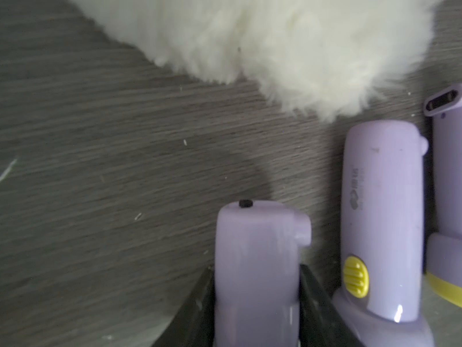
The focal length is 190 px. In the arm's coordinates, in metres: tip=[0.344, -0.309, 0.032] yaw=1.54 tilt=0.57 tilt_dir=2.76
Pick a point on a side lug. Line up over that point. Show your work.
Side lug: pixel (302, 232)
Spot straight below the gripper: (253, 276)
Gap right in the image ≈ 0.015 m
Gap up in the image ≈ 0.024 m
Image right, in the arm's axes = (cos(yaw), sin(yaw)) = (cos(1.54), sin(1.54)) = (0.031, 1.000)
Image up, in the arm's axes = (-sin(yaw), cos(yaw)) = (-1.000, 0.031)
Move = gap right × image right + gap up × image up = 0.015 × (0.031, 1.000) + 0.024 × (-1.000, 0.031) = (-0.024, 0.016) m
New position = tip + move = (0.344, -0.309) + (-0.024, 0.016) = (0.320, -0.293) m
Length of the move = √((-0.024)² + 0.016²) = 0.029 m
Lined up already (within 0.02 m)? 0.029 ≥ 0.02, so no
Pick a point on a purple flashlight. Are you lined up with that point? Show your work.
Purple flashlight: pixel (256, 240)
Spot straight below the gripper: (253, 276)
Gap right in the image ≈ -0.004 m
Gap up in the image ≈ 0.023 m
Image right, in the arm's axes = (cos(yaw), sin(yaw)) = (cos(1.54), sin(1.54)) = (0.031, 1.000)
Image up, in the arm's axes = (-sin(yaw), cos(yaw)) = (-1.000, 0.031)
Move = gap right × image right + gap up × image up = -0.004 × (0.031, 1.000) + 0.023 × (-1.000, 0.031) = (-0.023, -0.003) m
New position = tip + move = (0.344, -0.309) + (-0.023, -0.003) = (0.321, -0.312) m
Length of the move = √((-0.023)² + (-0.003)²) = 0.023 m
Lined up (within 0.02 m)? 0.023 ≥ 0.02, so no
